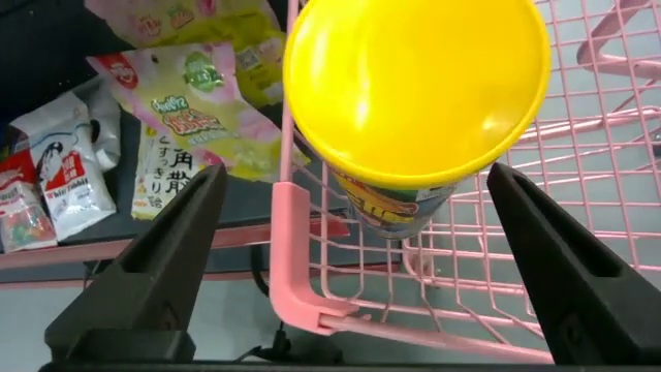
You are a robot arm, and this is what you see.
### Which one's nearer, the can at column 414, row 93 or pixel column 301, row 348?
The can at column 414, row 93

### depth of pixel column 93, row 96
57.4 cm

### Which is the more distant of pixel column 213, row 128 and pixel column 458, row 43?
Pixel column 213, row 128

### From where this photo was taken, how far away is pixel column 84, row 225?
54.9 cm

